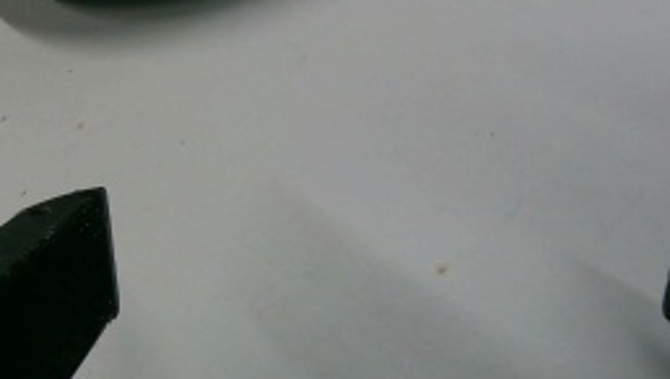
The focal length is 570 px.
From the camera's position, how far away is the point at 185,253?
0.139m

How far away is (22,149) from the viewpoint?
0.565 feet

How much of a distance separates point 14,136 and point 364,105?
11.2 cm

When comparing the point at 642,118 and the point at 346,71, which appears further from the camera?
the point at 346,71

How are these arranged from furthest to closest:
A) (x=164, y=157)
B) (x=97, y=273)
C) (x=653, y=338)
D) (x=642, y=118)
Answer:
(x=164, y=157), (x=642, y=118), (x=653, y=338), (x=97, y=273)

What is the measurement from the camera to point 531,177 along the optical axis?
0.425 feet

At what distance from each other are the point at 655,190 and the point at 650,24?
52mm

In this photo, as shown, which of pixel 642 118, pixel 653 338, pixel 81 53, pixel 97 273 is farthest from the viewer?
pixel 81 53

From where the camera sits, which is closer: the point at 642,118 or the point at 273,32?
the point at 642,118

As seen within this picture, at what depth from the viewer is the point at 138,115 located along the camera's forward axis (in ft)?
0.555

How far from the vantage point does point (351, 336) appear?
0.119 m

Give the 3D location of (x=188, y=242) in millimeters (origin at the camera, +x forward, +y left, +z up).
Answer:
(140, 36, -13)

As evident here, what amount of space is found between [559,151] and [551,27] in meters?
0.042

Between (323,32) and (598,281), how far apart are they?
105 mm

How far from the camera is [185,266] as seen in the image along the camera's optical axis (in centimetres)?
13.7

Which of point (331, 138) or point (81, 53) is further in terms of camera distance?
point (81, 53)

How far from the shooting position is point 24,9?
0.713ft

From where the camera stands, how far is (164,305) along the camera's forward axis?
5.21 inches

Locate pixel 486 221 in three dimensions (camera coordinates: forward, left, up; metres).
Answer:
(0.126, -0.034, -0.007)

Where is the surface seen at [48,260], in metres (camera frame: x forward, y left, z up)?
(0.073, 0.037, -0.009)

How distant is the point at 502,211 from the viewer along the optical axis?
12.6cm

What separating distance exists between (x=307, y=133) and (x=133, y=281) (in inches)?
2.25

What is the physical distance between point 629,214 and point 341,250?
0.205 feet
